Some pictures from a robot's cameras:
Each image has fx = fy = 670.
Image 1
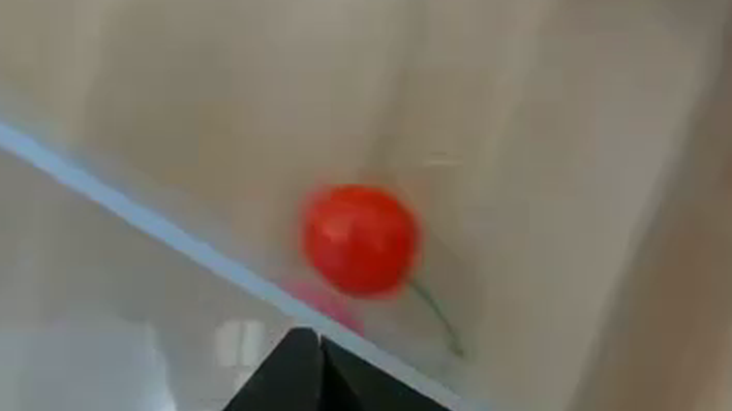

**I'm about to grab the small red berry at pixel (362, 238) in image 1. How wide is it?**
2.6cm

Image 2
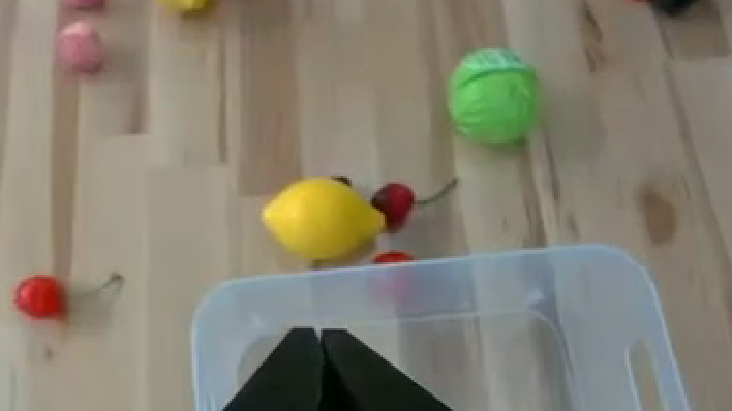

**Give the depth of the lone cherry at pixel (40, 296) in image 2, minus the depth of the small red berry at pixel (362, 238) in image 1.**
20.4cm

